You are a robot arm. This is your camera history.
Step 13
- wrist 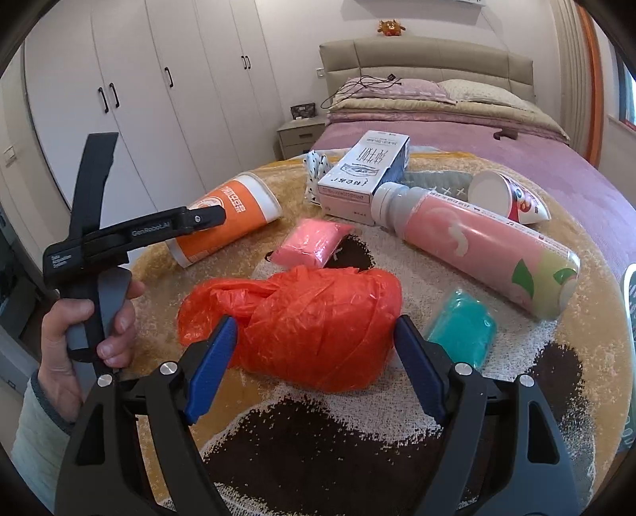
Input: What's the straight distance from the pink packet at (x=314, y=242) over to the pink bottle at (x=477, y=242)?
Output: 11.8 cm
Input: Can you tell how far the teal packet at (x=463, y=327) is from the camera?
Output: 11.2 cm
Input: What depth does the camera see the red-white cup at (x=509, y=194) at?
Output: 15.3 cm
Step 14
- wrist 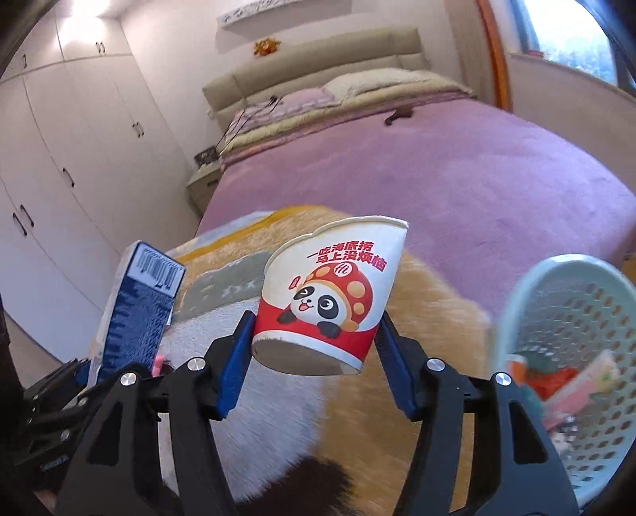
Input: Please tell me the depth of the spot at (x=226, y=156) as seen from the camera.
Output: 131.9 cm
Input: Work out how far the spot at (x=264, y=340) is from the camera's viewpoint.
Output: 9.0 cm
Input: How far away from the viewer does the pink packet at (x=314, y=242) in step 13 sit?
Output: 18.8 cm
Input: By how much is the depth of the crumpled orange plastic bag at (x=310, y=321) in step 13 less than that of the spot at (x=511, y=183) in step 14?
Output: 39.8 cm
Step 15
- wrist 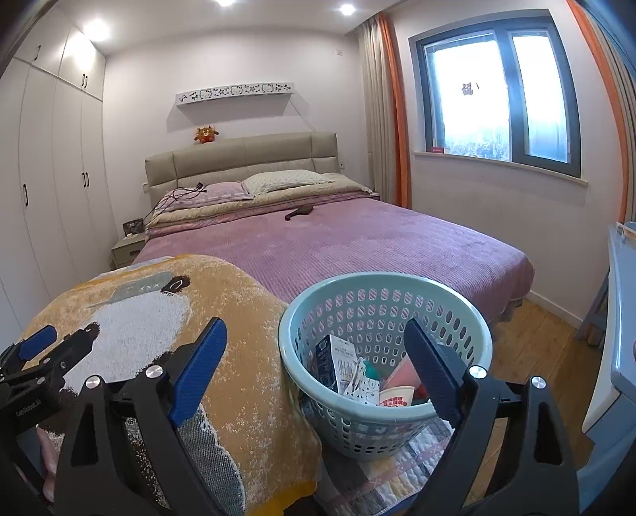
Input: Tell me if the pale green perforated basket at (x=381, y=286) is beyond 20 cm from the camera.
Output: yes
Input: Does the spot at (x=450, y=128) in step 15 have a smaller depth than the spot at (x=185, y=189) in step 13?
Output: no
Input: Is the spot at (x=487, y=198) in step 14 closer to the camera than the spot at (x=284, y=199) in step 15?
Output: yes
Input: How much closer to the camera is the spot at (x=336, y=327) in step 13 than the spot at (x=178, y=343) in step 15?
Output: 13.3 cm
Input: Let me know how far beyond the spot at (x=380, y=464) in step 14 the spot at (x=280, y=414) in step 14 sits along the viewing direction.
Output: 4.6 cm
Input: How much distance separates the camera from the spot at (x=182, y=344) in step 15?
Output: 23.6 cm
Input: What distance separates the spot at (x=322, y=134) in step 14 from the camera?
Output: 119.7 cm
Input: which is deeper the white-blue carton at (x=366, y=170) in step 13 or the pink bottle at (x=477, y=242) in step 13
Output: the white-blue carton
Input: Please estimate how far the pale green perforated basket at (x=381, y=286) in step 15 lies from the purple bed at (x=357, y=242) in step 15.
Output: 64.4 cm
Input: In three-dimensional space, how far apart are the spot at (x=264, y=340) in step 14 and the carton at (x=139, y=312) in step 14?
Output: 8.7 cm
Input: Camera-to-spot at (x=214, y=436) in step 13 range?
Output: 11.6 cm
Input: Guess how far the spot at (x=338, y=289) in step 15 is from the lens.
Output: 38.2 cm
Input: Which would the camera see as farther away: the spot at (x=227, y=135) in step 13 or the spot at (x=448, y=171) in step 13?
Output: the spot at (x=227, y=135) in step 13
